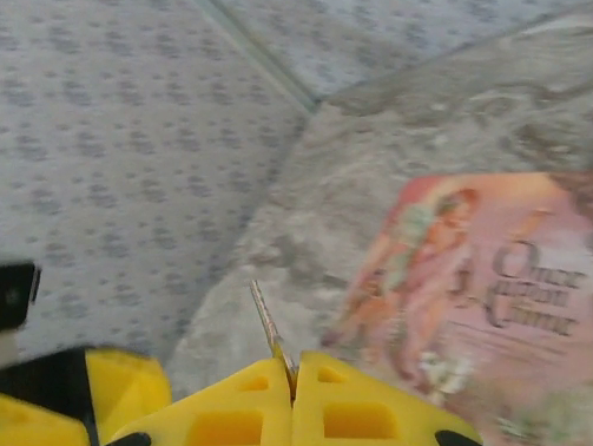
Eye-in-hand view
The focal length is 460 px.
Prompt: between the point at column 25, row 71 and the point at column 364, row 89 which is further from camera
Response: The point at column 364, row 89.

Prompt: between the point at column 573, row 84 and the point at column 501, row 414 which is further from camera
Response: The point at column 573, row 84.

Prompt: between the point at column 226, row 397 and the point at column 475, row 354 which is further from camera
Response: The point at column 475, row 354.

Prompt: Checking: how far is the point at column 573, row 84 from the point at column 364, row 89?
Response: ~15.5 inches.

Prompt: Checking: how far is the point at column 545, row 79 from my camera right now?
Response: ~19.6 inches.

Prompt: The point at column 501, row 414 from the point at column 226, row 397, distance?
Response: ~8.8 inches.

